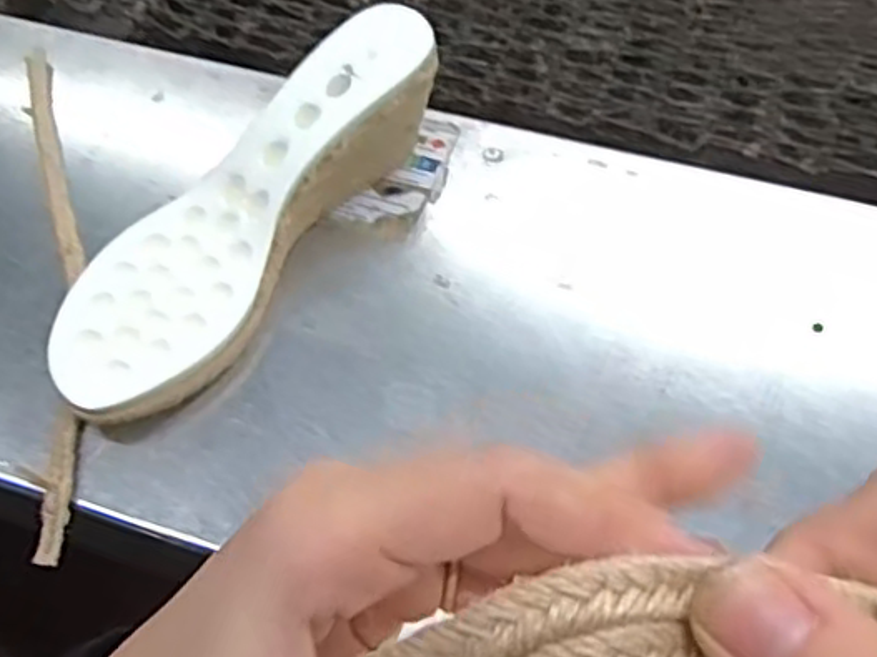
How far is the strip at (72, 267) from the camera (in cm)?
45.8
